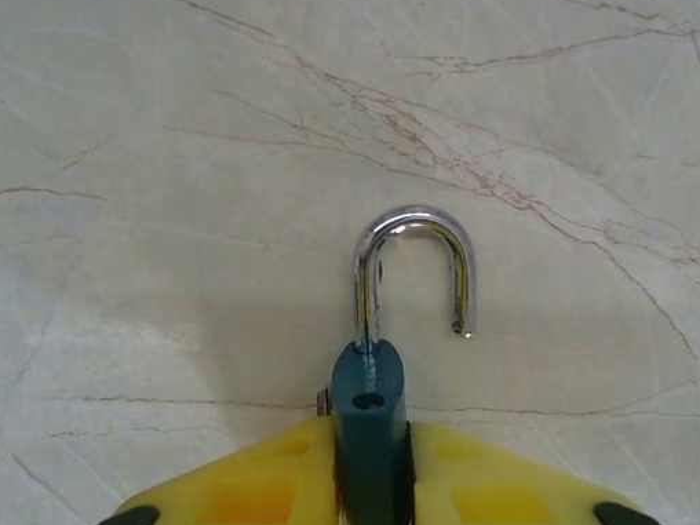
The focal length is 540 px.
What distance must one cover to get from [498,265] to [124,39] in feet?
0.233

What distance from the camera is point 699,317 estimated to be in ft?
0.321

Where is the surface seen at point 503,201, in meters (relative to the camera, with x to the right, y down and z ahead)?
(0.026, -0.010, 0.091)

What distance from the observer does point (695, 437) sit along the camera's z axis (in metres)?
0.105

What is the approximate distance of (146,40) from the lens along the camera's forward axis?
8.3 cm

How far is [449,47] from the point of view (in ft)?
0.277

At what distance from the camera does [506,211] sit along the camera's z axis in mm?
92

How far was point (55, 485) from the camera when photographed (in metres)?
0.105

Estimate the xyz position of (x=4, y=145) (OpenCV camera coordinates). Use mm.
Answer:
(-56, -19, 87)

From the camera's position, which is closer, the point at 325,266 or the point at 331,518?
the point at 331,518

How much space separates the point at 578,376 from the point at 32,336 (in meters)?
0.099

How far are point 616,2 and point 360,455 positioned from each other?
0.080 m

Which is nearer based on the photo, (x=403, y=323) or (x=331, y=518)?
(x=331, y=518)

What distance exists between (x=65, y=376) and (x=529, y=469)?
8.0 cm

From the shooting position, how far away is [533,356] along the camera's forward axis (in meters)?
0.099

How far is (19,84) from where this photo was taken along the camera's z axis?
85 millimetres

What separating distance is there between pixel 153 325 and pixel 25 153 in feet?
0.115

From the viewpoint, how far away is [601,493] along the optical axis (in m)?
0.065

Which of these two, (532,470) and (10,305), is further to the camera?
(10,305)

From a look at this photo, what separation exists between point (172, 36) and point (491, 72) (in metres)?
0.050

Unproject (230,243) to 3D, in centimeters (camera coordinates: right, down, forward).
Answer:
(-2.0, -0.3, 9.2)
